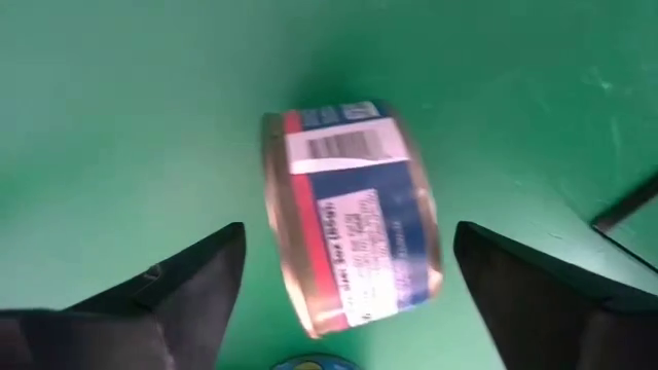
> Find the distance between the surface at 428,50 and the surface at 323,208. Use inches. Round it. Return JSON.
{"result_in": 4}
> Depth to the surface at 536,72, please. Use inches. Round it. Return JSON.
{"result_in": 6}
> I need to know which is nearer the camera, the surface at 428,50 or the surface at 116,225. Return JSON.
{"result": "surface at 428,50"}
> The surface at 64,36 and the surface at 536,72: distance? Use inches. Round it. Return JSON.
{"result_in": 9}
